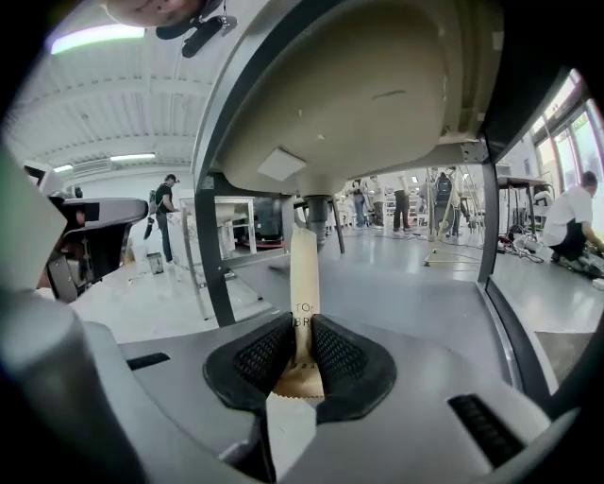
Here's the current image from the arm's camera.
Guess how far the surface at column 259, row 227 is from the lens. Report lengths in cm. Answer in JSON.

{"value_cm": 134.5}

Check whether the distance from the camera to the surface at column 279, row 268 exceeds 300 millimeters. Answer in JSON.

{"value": true}

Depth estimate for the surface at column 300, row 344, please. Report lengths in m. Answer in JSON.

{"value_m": 0.098}

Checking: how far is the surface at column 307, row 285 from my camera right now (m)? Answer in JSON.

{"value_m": 0.109}

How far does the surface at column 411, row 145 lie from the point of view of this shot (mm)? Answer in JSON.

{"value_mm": 148}

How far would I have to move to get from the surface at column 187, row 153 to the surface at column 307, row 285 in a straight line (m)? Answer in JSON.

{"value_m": 4.579}

